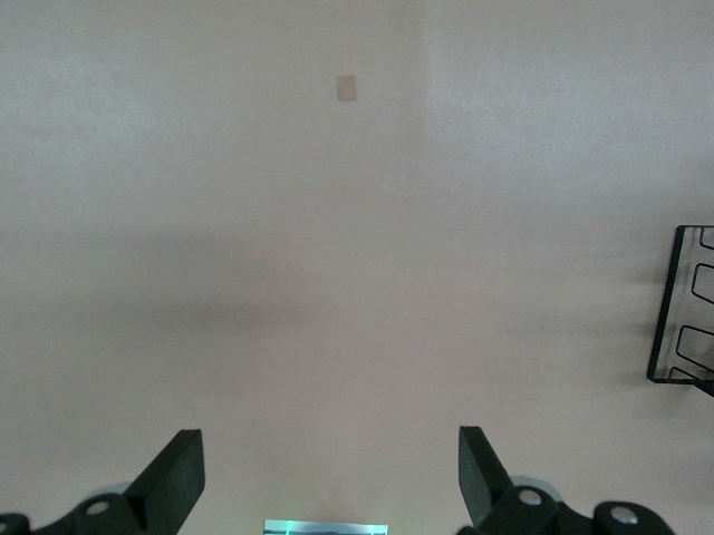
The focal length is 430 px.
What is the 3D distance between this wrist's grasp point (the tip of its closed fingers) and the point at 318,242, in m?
0.423

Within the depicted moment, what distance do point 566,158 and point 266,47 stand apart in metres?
0.398

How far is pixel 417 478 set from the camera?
2.157 feet

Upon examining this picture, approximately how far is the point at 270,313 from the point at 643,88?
0.556 m

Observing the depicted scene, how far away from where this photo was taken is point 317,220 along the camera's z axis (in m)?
0.565

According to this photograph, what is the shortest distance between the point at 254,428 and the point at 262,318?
0.570 ft

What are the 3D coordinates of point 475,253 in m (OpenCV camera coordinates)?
(0.154, -0.025, 0.577)

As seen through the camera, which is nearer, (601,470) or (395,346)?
(395,346)

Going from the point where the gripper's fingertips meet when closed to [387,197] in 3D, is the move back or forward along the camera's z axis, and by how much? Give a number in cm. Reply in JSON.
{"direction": "forward", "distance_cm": 39.5}

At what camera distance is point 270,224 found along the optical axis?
567 mm

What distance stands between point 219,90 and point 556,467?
714mm

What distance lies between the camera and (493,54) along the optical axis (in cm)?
51.9

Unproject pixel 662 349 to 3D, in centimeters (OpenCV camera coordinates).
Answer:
(42.9, 11.0, 60.9)

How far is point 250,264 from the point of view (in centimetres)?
57.9

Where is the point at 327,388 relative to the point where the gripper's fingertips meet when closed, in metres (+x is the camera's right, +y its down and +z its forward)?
(-0.037, 0.105, 0.457)

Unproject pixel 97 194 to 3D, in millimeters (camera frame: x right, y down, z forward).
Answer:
(-341, -101, 556)

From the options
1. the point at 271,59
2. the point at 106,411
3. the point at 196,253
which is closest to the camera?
the point at 271,59

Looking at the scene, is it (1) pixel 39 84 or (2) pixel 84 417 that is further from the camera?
(2) pixel 84 417

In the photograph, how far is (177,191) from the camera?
55.6 centimetres

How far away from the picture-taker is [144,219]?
1.850 ft

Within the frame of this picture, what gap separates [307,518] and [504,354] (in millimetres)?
399

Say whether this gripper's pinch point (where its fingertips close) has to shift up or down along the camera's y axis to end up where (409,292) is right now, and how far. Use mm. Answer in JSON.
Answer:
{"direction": "up", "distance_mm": 35}

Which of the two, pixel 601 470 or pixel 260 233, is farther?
pixel 601 470

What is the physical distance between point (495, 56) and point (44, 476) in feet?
2.866

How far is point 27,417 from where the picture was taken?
0.630 metres

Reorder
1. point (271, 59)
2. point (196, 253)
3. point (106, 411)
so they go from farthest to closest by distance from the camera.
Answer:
1. point (106, 411)
2. point (196, 253)
3. point (271, 59)

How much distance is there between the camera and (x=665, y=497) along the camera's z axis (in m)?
0.667
